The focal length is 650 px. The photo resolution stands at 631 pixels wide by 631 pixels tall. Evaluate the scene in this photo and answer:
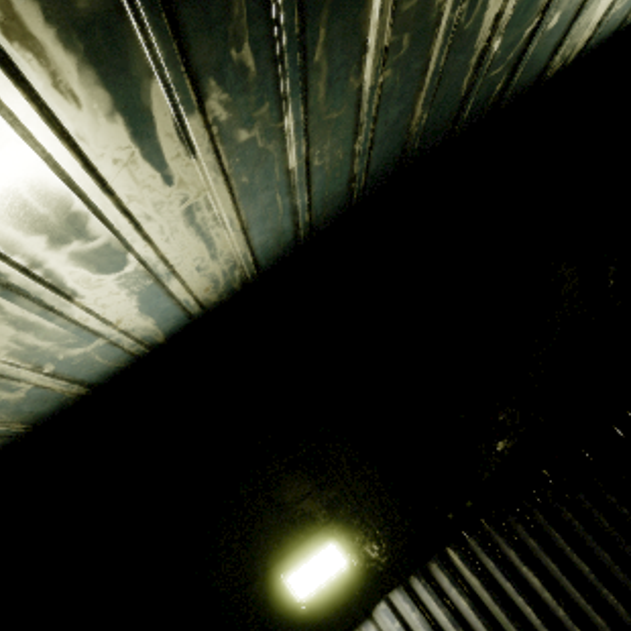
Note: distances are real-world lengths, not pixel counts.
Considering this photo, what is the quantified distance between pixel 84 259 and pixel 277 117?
3.62 feet

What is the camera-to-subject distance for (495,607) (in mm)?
4326

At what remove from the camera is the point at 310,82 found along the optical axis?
3.03m

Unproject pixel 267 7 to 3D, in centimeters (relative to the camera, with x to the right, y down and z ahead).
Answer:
(-15, -108, 240)

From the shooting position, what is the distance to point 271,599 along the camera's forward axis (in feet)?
15.6

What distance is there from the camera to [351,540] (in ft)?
15.8

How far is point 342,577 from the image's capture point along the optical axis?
4.69m

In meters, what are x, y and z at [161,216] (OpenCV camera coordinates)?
(-0.71, -0.46, 3.26)

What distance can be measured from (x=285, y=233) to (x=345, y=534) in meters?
2.28

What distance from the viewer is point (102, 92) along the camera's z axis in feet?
7.44

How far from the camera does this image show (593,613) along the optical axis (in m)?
4.14

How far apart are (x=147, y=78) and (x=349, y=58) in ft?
3.54

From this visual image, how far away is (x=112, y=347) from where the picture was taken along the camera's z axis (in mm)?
4392

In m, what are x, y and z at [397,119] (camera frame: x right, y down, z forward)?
(0.53, -1.20, 4.06)

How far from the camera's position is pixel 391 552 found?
469cm
